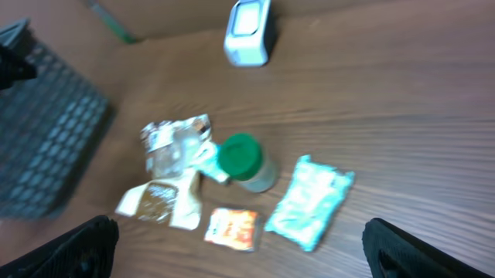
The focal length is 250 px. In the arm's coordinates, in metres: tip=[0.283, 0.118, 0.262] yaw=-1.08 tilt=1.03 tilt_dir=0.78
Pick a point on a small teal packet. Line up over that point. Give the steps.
Small teal packet: at (299, 219)
Going straight down, the gripper lands at: (338, 268)
Gap right in the image ≈ -0.036 m
Gap up in the image ≈ 0.057 m
Image right, in the arm's axes = (cos(yaw), sin(yaw)) = (cos(-1.08), sin(-1.08)) = (0.471, -0.882)
Image up, in the arm's axes = (-sin(yaw), cos(yaw)) = (0.882, 0.471)
Move = gap right × image right + gap up × image up = -0.036 × (0.471, -0.882) + 0.057 × (0.882, 0.471) = (0.033, 0.059) m
Target = tip + move = (0.283, 0.118) + (0.033, 0.059) = (0.316, 0.177) m
Length of the move = √(0.033² + 0.059²) = 0.068 m
Lined up to begin with (within 0.02 m)? 0.068 ≥ 0.02, so no
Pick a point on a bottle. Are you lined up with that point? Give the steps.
Bottle: at (244, 161)
Going straight down, the gripper lands at: (338, 268)
Gap right in the image ≈ -0.091 m
Gap up in the image ≈ 0.127 m
Image right, in the arm's axes = (cos(yaw), sin(yaw)) = (cos(-1.08), sin(-1.08)) = (0.471, -0.882)
Image up, in the arm's axes = (-sin(yaw), cos(yaw)) = (0.882, 0.471)
Move = gap right × image right + gap up × image up = -0.091 × (0.471, -0.882) + 0.127 × (0.882, 0.471) = (0.069, 0.140) m
Target = tip + move = (0.283, 0.118) + (0.069, 0.140) = (0.352, 0.258) m
Length of the move = √(0.069² + 0.140²) = 0.156 m
Lined up (within 0.02 m)? 0.156 ≥ 0.02, so no
